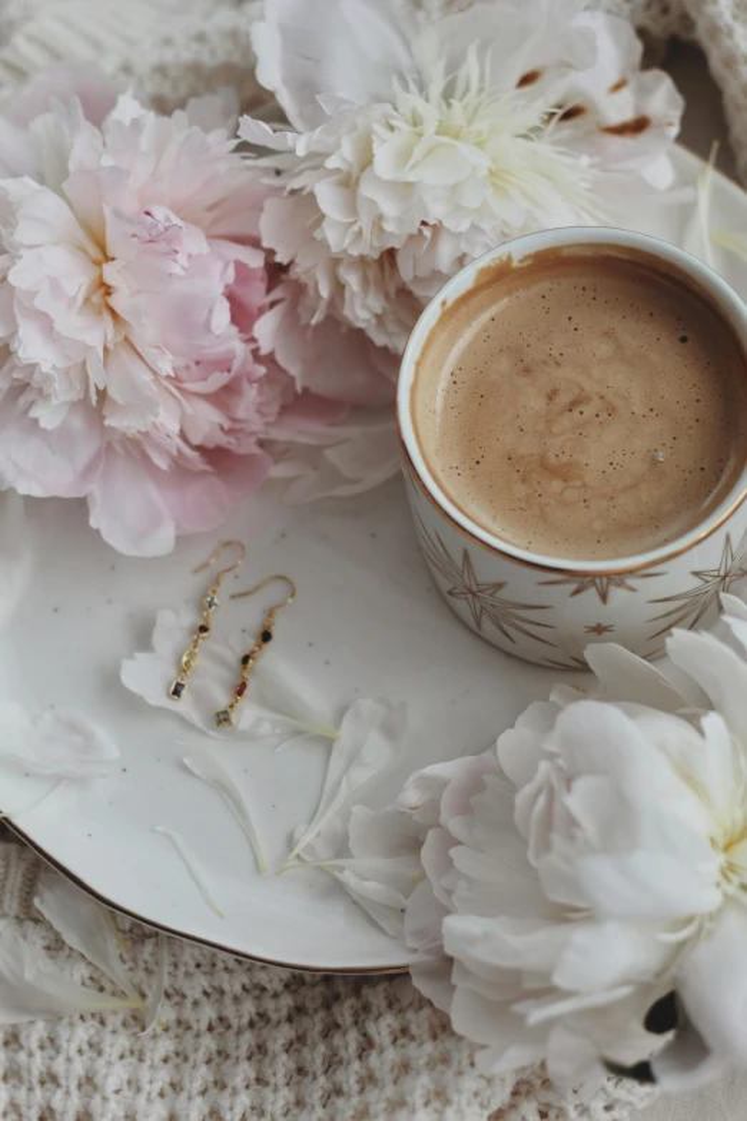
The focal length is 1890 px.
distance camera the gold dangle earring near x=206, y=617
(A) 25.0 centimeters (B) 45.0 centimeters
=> B
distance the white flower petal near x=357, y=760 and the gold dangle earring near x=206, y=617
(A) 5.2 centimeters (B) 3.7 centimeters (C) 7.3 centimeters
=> A
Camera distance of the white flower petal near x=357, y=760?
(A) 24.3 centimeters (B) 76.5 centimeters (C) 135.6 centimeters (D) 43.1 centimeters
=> D
